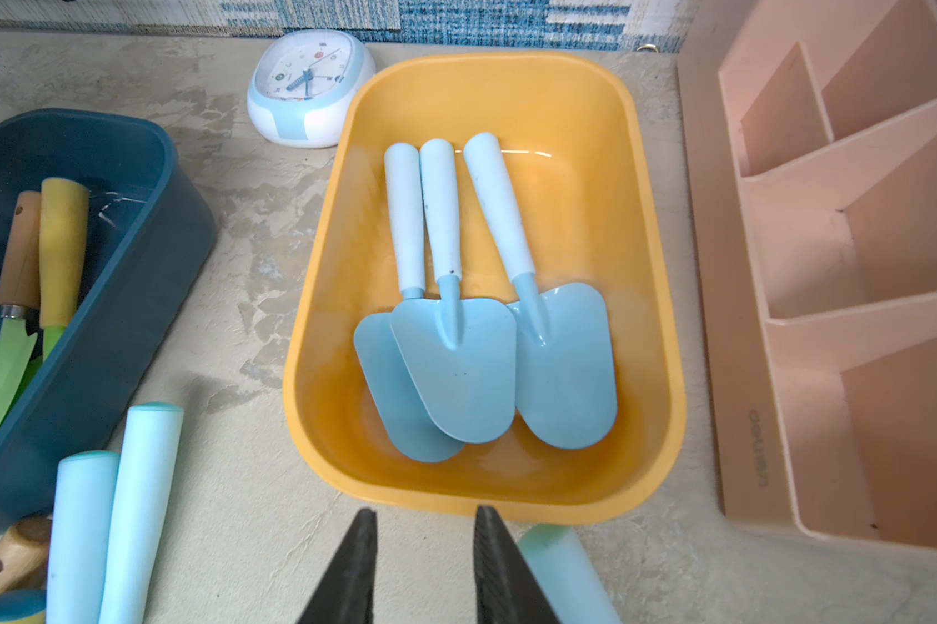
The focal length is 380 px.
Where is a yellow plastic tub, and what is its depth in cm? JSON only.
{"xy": [550, 101], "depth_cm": 25.1}
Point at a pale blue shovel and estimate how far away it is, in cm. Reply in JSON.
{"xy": [565, 375], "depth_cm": 19.7}
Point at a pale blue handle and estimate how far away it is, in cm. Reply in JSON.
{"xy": [87, 472], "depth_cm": 19.4}
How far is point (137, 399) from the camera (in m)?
0.24
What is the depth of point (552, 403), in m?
0.19
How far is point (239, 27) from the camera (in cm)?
41.4
